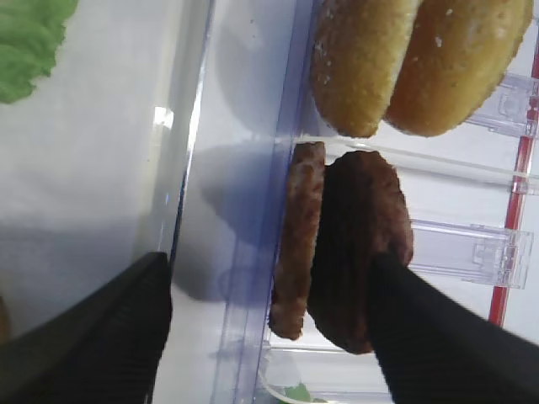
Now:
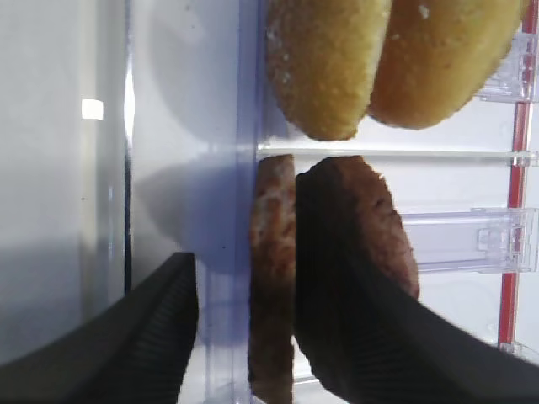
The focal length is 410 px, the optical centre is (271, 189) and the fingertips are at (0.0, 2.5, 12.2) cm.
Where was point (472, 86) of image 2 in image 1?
[472, 104]
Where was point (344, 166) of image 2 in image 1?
[364, 156]
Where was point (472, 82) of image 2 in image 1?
[472, 101]
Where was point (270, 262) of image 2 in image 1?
[301, 209]
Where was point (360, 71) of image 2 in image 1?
[384, 78]
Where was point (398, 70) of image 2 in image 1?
[415, 85]
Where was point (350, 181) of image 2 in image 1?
[368, 166]
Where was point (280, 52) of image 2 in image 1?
[325, 60]
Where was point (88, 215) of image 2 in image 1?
[151, 173]
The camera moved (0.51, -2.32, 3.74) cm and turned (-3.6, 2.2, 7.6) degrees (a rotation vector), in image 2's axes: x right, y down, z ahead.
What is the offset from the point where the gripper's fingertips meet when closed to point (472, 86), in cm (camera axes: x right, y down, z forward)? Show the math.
Same point in image 1: (472, 104)
Lens distortion: small
Without the rotation = (472, 104) rotated by (3.6, -2.2, -7.6) degrees = (441, 54)
Parallax in y = 54 - 86 = -32 px
Pixels from centre = 54 - 189 = -135 px
Depth = (focal length * move down - pixels from centre * move ahead) / parallax = (410 * (-2.32) - (-135) * 3.74) / (-32) = (-951.2 - (-504.9)) / (-32) = -446.3 / (-32) = 13.9 cm
Right of the camera = (x - centre x) * depth / focal length = (472 - 271) * 13.9 / 410 = 6.8 cm
Down from the camera = (y - centre y) * depth / focal length = (86 - 189) * 13.9 / 410 = -3.5 cm
From the fingertips = (right, down, depth) - fingertips = (6.8, -3.5, 13.9) - (0.0, 2.5, 12.2) = (6.8, -6.0, 1.7) cm
Between the fingers? no
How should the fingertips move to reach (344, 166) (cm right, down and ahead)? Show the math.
Same point in image 1: (364, 156)
Lens distortion: small
Without the rotation = (364, 156) rotated by (3.6, -2.2, -7.6) degrees = (341, 119)
Parallax in y = 119 - 166 = -47 px
Pixels from centre = 119 - 189 = -70 px
Depth = (focal length * move down - pixels from centre * move ahead) / parallax = (410 * (-2.32) - (-70) * 3.74) / (-47) = (-951.2 - (-261.8)) / (-47) = -689.4 / (-47) = 14.7 cm
Right of the camera = (x - centre x) * depth / focal length = (344 - 271) * 14.7 / 410 = 2.6 cm
Down from the camera = (y - centre y) * depth / focal length = (166 - 189) * 14.7 / 410 = -0.8 cm
From the fingertips = (right, down, depth) - fingertips = (2.6, -0.8, 14.7) - (0.0, 2.5, 12.2) = (2.6, -3.3, 2.5) cm
Between the fingers? no
